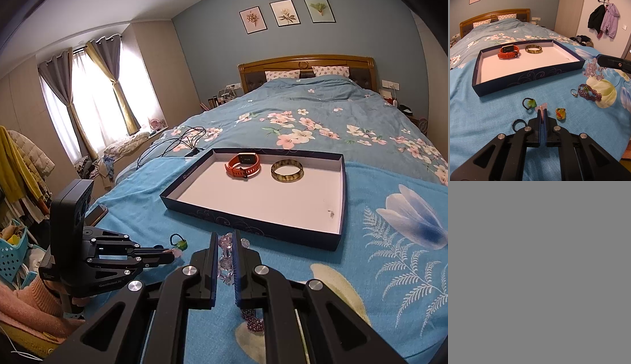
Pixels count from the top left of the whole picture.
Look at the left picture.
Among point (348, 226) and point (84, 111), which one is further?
point (84, 111)

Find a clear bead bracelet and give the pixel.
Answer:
(225, 263)

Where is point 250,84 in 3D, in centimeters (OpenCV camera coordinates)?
(36.8, -133.9, 212.3)

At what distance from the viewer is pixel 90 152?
1807mm

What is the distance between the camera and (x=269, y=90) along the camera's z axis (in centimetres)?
154.4

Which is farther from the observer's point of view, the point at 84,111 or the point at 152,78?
the point at 152,78

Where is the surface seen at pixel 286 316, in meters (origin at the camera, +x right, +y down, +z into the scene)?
(0.023, 0.047, 0.046)

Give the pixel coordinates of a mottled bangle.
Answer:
(287,171)

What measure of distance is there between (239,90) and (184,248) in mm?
2596

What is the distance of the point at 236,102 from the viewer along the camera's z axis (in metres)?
1.538

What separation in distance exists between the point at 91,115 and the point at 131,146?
81.4 centimetres

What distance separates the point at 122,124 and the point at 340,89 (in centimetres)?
277.8

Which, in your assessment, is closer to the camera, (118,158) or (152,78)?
(118,158)

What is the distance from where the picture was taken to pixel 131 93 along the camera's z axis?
212.6 cm

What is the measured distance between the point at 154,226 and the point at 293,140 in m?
0.483

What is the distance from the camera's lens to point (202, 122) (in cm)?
121.6

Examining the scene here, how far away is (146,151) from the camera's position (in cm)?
106.6

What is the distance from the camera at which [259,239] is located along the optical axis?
8.39 inches

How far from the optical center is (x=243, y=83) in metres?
2.177

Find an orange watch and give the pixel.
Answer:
[243,167]
